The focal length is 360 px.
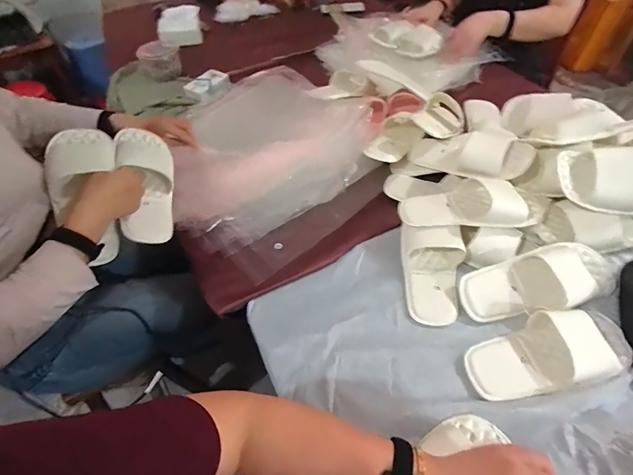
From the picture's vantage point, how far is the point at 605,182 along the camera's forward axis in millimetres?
573

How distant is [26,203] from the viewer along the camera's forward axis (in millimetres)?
537

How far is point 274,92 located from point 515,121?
59.3 centimetres

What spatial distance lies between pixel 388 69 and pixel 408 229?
0.527m

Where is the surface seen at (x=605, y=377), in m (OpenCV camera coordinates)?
(0.392, 0.190, 0.491)

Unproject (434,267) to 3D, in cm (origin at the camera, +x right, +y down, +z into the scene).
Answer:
(20.2, 5.1, 62.1)

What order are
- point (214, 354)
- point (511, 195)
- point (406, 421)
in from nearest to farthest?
point (406, 421) < point (511, 195) < point (214, 354)

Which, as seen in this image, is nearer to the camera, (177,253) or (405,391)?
(405,391)

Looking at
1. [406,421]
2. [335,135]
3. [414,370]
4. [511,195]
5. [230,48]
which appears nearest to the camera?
[406,421]

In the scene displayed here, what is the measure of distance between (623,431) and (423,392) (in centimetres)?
24.9

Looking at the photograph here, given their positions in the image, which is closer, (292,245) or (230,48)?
(292,245)

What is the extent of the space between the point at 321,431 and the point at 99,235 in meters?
0.442

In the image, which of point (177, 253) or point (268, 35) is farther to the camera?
point (268, 35)

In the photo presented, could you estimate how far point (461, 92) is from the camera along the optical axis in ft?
3.184

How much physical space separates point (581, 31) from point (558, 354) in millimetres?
2446

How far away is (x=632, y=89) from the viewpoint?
3.792 feet

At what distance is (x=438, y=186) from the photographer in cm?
76.1

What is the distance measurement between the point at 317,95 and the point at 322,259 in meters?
0.436

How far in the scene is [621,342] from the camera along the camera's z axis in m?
0.518

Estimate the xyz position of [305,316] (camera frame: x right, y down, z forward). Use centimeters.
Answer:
(-1.8, 12.8, 58.3)

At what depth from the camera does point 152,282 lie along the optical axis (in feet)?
2.549

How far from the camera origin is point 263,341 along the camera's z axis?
0.562 m

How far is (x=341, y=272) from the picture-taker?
2.089ft
